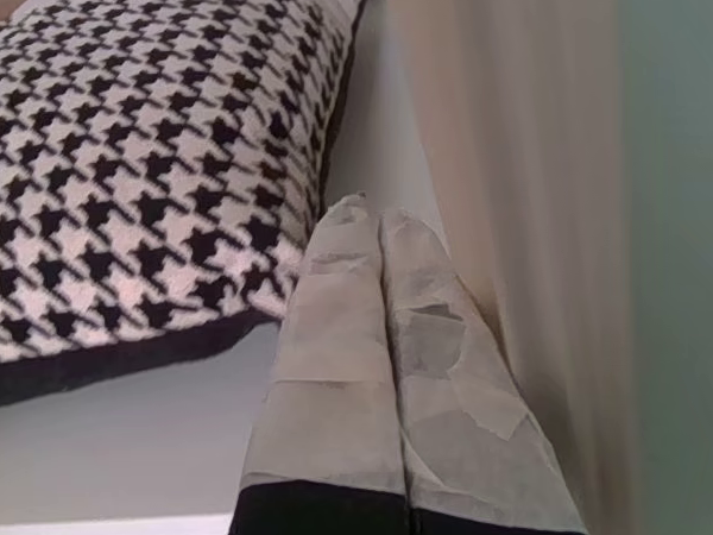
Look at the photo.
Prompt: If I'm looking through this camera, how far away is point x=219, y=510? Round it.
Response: Around 31 cm.

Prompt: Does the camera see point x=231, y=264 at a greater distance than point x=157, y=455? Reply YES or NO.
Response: NO

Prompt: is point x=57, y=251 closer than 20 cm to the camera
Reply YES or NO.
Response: NO

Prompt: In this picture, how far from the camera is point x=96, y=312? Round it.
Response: It's about 28 cm away.

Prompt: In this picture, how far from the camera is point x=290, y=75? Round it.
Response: I'd say 37 cm.

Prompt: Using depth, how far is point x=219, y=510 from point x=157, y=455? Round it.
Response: Just about 5 cm.

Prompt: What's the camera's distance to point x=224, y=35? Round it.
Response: It's roughly 37 cm from the lens.

